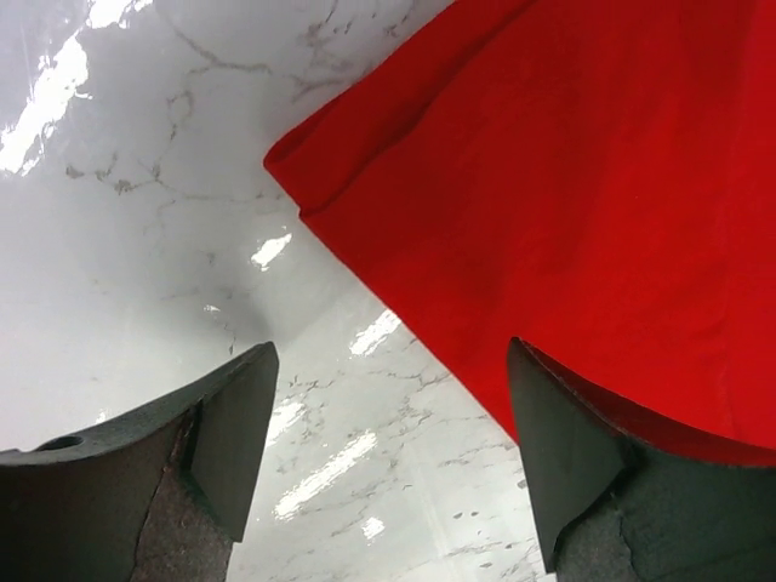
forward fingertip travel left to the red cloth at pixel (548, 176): 0.04 meters.
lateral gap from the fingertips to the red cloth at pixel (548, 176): 0.05 meters to the right.
